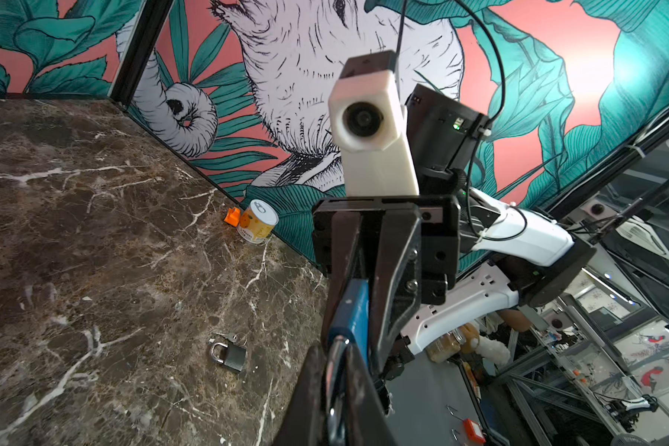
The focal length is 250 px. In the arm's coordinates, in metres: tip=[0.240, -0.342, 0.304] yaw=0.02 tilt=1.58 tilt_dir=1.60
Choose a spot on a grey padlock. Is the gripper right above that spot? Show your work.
Grey padlock: pixel (231, 355)
Going straight down, the gripper lands: below the picture
Gap right in the picture ~ 0.040 m
Gap up in the picture ~ 0.183 m
Picture right, in the arm's axes = (cos(yaw), sin(yaw)) = (cos(0.02), sin(0.02)) = (1.000, 0.020)
Picture up, in the arm's axes = (-sin(yaw), cos(yaw)) = (-0.020, 1.000)
Move = gap right * picture right + gap up * picture up = 0.040 * (1.000, 0.020) + 0.183 * (-0.020, 1.000) = (0.036, 0.184) m
Target = tip + move = (0.240, -0.342) + (0.036, 0.184) = (0.276, -0.158) m
Length of the move = sqrt(0.036**2 + 0.184**2) = 0.187 m
Lined up (within 0.02 m)? 0.187 >= 0.02, so no
